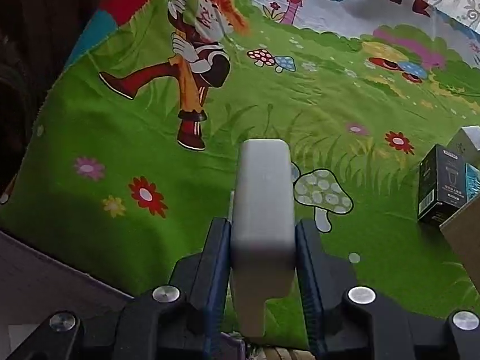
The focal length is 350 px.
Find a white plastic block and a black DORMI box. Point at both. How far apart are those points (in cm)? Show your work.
White plastic block: pixel (261, 246), depth ≈ 10.8 cm
Black DORMI box: pixel (441, 180), depth ≈ 31.3 cm
Difference across the image ≈ 18.0 cm
Depth difference = 31.3 − 10.8 = 20.5 cm
Distance = √(difference across the image² + depth difference²) = √(18.0² + 20.5²) = 27.3 cm
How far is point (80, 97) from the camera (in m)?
0.260
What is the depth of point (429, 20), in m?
0.608
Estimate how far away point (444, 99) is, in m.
0.496
